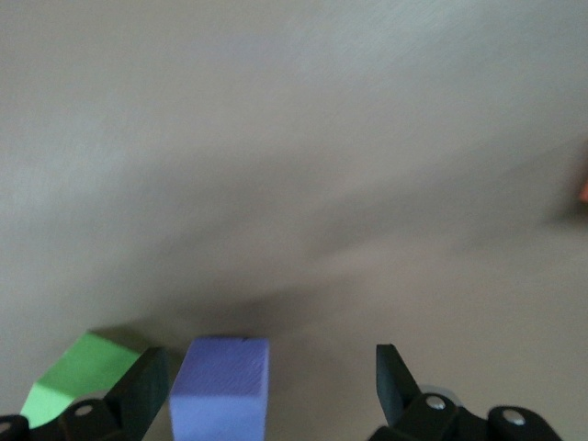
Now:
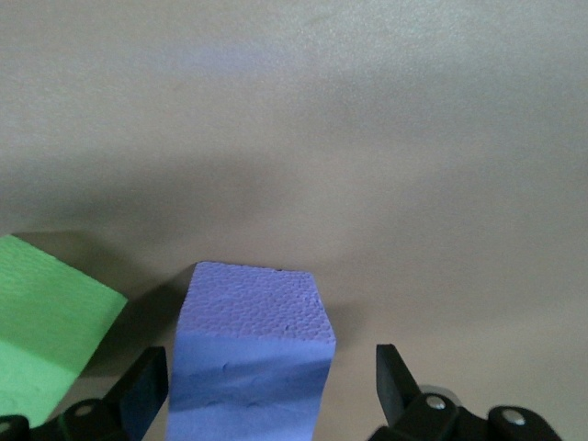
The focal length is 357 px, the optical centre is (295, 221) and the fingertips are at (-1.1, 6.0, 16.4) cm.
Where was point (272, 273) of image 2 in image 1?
[239, 342]
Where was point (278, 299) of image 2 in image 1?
[236, 365]
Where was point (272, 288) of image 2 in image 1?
[235, 355]
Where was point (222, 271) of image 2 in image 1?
[206, 345]
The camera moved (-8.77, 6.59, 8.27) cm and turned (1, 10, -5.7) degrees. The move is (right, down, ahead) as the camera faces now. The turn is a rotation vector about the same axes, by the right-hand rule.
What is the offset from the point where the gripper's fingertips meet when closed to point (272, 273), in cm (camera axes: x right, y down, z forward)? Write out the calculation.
Match in image 1: (239, 342)
Lens distortion: small
With the camera's turn undone = (239, 342) rotated by (-1, -10, 5.7) degrees = (159, 345)
Shift in x = 159 - 272 = -113 px
Pixels from centre = 159 - 295 = -136 px
Depth = (focal length · move right - pixels from centre · move ahead) / shift = (357 · (-8.77) - (-136) · 8.27) / (-113) = (-3130.89 - (-1124.72)) / (-113) = -2006.17 / (-113) = 17.8 cm
Right of the camera = (x - centre x) · depth / focal length = (272 - 295) · 17.8 / 357 = -1.1 cm
Down from the camera = (y - centre y) · depth / focal length = (273 - 221) · 17.8 / 357 = 2.6 cm
Offset = (right, down, depth) - fingertips = (-1.1, 2.6, 17.8) - (-1.1, 6.0, 16.4) = (0.0, -3.4, 1.4) cm
Between the fingers? no
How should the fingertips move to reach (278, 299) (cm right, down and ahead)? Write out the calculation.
Match in image 1: (236, 365)
Lens distortion: small
With the camera's turn undone = (236, 365) rotated by (-1, -10, 5.7) degrees = (153, 370)
Shift in x = 153 - 278 = -125 px
Pixels from centre = 153 - 295 = -142 px
Depth = (focal length · move right - pixels from centre · move ahead) / shift = (357 · (-8.77) - (-142) · 8.27) / (-125) = (-3130.89 - (-1174.34)) / (-125) = -1956.55 / (-125) = 15.7 cm
Right of the camera = (x - centre x) · depth / focal length = (278 - 295) · 15.7 / 357 = -0.7 cm
Down from the camera = (y - centre y) · depth / focal length = (299 - 221) · 15.7 / 357 = 3.4 cm
Offset = (right, down, depth) - fingertips = (-0.7, 3.4, 15.7) - (-1.1, 6.0, 16.4) = (0.4, -2.6, -0.7) cm
Between the fingers? no
